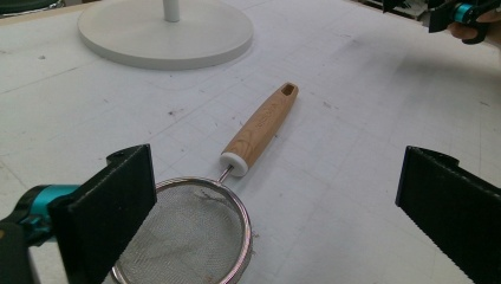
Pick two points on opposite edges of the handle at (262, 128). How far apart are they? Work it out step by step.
Real size ≈ 2.2 cm
Edges: (249, 118), (272, 136)
Size in the image = √((272 − 249)² + (136 − 118)²) = 29 px
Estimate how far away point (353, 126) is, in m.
0.238
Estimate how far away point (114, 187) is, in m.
0.070
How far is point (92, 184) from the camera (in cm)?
6.5
